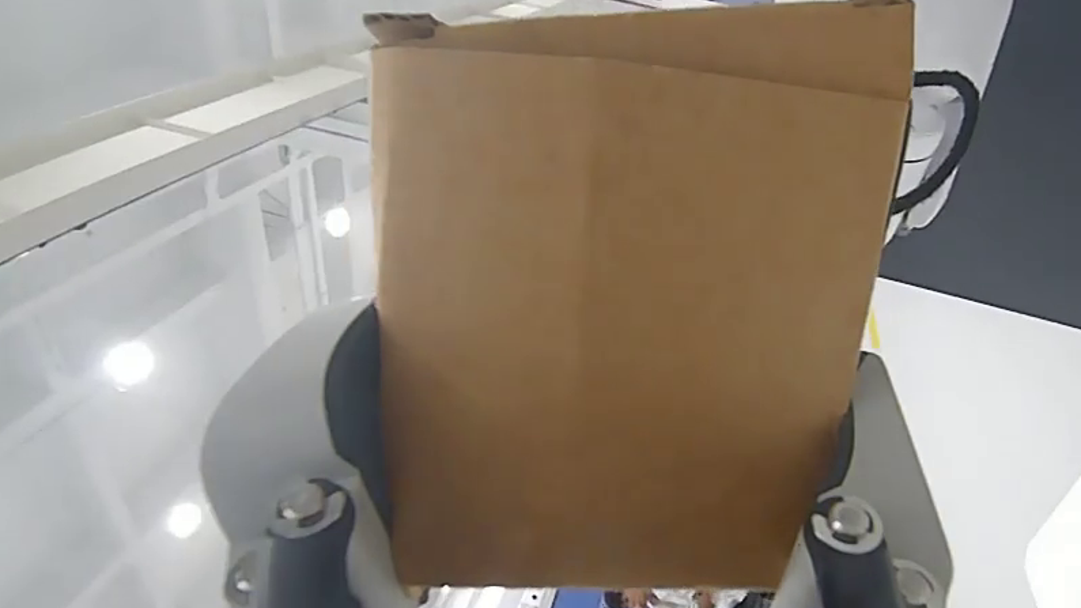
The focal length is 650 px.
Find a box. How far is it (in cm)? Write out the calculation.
Location: (632, 221)
Opposite edges: (378, 307), (871, 286)
Span in pixels = sqrt((871 - 378)**2 + (307 - 286)**2) = 493 px
Real span ~ 7.8 cm
Depth = focal length * real span / span in pixels = 650 * 7.8 / 493 = 10.3 cm
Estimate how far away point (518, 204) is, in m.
0.097
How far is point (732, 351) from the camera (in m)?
0.103
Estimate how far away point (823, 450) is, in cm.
10.9
